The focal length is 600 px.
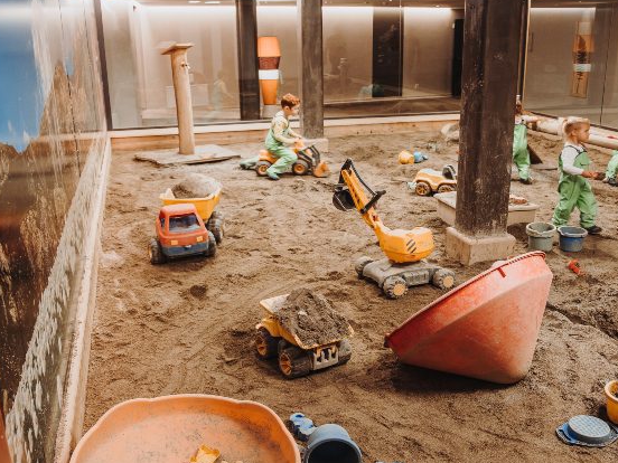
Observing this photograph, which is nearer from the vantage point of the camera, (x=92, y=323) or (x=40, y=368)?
(x=40, y=368)

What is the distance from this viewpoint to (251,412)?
9.46 ft

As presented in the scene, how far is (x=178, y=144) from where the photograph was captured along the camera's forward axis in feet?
42.0

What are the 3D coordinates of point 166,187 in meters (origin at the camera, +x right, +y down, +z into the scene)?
(-2.27, -0.71, 9.65)

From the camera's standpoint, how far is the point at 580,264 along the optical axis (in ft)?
20.1

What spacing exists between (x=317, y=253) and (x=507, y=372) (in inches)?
117

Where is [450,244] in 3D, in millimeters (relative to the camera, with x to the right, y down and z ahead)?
(1529, 138, 6504)

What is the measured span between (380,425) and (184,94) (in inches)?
363

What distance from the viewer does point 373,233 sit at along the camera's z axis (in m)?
7.25

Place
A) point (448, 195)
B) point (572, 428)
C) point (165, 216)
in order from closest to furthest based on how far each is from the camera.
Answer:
point (572, 428)
point (165, 216)
point (448, 195)

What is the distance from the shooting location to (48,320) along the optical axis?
9.81 feet

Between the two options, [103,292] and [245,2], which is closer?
[103,292]

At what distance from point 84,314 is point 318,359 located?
5.78 ft

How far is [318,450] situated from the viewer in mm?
3345

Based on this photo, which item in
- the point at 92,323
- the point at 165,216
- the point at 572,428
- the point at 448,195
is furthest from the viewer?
the point at 448,195

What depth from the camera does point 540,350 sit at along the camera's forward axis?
14.6ft

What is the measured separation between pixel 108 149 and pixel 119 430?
393 inches

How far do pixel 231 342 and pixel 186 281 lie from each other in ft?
4.57

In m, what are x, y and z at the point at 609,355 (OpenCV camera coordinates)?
(2.16, 0.89, 4.32)

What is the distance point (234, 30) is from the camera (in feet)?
46.9

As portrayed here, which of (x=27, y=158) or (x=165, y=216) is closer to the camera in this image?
(x=27, y=158)

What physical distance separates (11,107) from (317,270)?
4.08m

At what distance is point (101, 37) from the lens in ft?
43.3
